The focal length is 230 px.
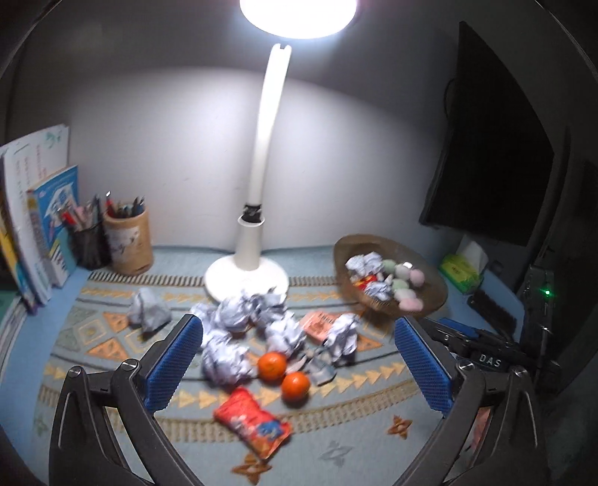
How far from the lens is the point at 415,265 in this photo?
20.48 inches

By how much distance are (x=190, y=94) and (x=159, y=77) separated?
3.07 inches

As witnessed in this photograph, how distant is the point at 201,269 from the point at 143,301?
6.88 inches

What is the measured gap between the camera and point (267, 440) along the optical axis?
182mm

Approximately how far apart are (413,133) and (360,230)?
0.281 meters

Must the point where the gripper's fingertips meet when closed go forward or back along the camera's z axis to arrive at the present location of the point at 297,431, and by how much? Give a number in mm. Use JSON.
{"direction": "forward", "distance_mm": 81}

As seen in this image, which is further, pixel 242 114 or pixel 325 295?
pixel 325 295

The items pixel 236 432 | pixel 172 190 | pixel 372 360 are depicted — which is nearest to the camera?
pixel 236 432

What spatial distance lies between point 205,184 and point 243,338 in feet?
0.965

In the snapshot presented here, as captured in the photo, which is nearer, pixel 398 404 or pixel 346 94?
pixel 398 404

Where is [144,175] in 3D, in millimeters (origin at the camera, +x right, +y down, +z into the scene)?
(-303, -146, 366)

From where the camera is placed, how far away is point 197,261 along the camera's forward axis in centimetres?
45.8

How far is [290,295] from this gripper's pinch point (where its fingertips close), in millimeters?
303

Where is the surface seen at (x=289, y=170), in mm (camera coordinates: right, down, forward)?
(-16, -158, 441)

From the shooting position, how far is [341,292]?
46.2cm

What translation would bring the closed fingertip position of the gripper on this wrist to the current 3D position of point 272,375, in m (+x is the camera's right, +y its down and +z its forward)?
(-0.030, 0.123, 0.126)

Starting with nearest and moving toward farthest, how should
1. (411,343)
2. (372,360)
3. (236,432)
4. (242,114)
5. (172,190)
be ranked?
1. (411,343)
2. (236,432)
3. (372,360)
4. (242,114)
5. (172,190)

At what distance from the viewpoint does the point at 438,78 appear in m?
0.375

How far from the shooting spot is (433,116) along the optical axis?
0.434 metres

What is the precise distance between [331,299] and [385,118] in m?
0.406

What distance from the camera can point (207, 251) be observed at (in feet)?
1.597

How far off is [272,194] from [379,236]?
0.293 meters

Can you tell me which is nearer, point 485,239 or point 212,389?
point 212,389

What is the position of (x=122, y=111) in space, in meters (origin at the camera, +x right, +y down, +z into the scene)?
(-0.335, -0.264, 0.283)

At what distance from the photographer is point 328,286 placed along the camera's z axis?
0.473 m

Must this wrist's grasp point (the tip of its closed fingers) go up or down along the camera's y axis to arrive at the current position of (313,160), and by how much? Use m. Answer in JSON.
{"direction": "up", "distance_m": 0.215}

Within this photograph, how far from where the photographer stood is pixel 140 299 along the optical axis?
0.901 ft
